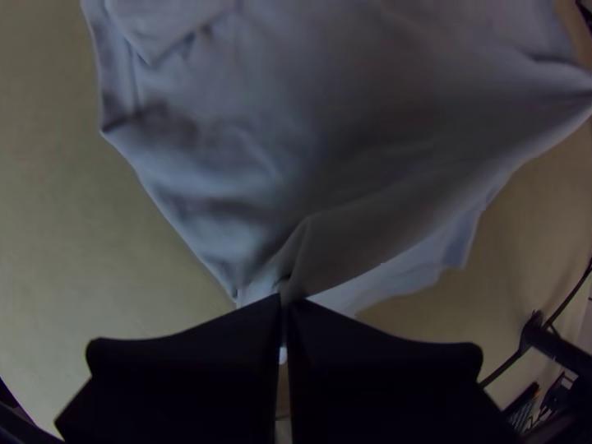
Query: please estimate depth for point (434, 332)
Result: That's 20.7 centimeters.
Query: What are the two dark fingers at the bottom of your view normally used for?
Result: Gripping and holding things
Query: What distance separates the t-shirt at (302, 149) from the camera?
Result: Close to 16.6 centimeters.
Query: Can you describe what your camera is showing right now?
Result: My dark gripper fingers are at a piece of greyish-blue fabric that lies partly folded over a plain tan surface.
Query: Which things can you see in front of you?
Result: I can see a greyish cloth, a tan surface, two black gripper fingers, and a dark cable with some dark equipment at the right edge.
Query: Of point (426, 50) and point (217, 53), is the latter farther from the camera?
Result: no
